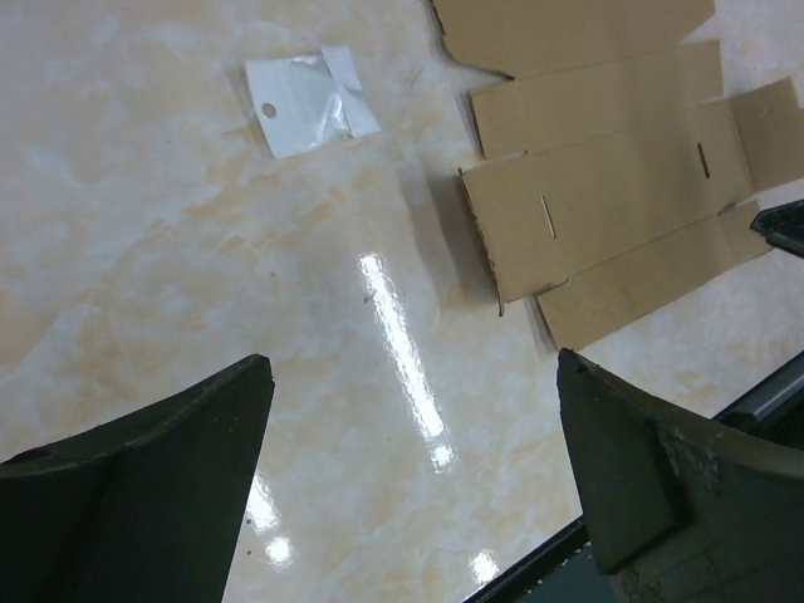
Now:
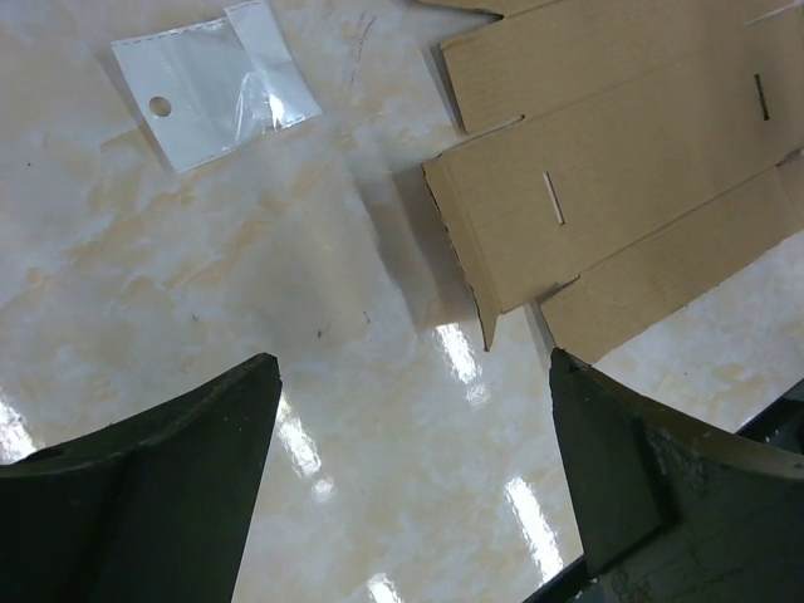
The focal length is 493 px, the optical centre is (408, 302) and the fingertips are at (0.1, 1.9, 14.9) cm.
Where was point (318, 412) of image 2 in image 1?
[359, 365]
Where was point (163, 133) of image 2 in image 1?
[269, 130]
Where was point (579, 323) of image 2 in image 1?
[567, 318]
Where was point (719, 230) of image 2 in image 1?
[675, 257]
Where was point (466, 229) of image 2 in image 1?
[482, 231]
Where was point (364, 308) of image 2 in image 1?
[401, 284]
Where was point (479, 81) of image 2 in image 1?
[496, 121]
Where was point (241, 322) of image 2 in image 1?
[307, 282]
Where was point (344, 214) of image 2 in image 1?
[391, 208]
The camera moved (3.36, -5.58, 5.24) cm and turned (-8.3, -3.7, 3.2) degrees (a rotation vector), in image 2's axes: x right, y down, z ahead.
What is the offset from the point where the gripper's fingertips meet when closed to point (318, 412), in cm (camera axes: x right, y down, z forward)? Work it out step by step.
Match in image 1: (359, 365)
Lens distortion: small
Without the rotation = (359, 365) rotated by (8.3, 3.7, -3.2) degrees = (393, 295)
Shift in y = 295 − 412 = -117 px
Pixels from centre = 295 − 302 = -7 px
Depth = (focal length × move down − pixels from centre × move ahead) ÷ shift = (493 × (-5.58) − (-7) × 5.24) ÷ (-117) = (-2750.94 − (-36.68)) ÷ (-117) = -2714.26 ÷ (-117) = 23.2 cm
Right of the camera = (x − centre x) × depth ÷ focal length = (318 − 408) × 23.2 ÷ 493 = -4.2 cm
Down from the camera = (y − centre y) × depth ÷ focal length = (412 − 302) × 23.2 ÷ 493 = 5.2 cm
From the fingertips = (right, down, depth) − fingertips = (-4.2, 5.2, 23.2) − (0.1, 1.9, 14.9) = (-4.3, 3.3, 8.3) cm
If I closed now, would that point be between the fingertips? no
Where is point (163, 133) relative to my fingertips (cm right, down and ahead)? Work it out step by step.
Match in image 1: (269, 130)
Lens distortion: small
Without the rotation = (269, 130) rotated by (8.3, 3.7, -3.2) degrees = (283, 57)
Shift in x = 283 − 163 = 120 px
Pixels from centre = 283 − 408 = -125 px
Depth = (focal length × move right − pixels from centre × move ahead) ÷ shift = (493 × 3.36 − (-125) × 5.24) ÷ 120 = (1656.48 − (-655)) ÷ 120 = 2311.48 ÷ 120 = 19.3 cm
Right of the camera = (x − centre x) × depth ÷ focal length = (163 − 408) × 19.3 ÷ 493 = -9.6 cm
Down from the camera = (y − centre y) × depth ÷ focal length = (133 − 302) × 19.3 ÷ 493 = -6.6 cm
From the fingertips = (right, down, depth) − fingertips = (-9.6, -6.6, 19.3) − (0.1, 1.9, 14.9) = (-9.7, -8.5, 4.4) cm
If I closed now, would that point be between the fingertips? no
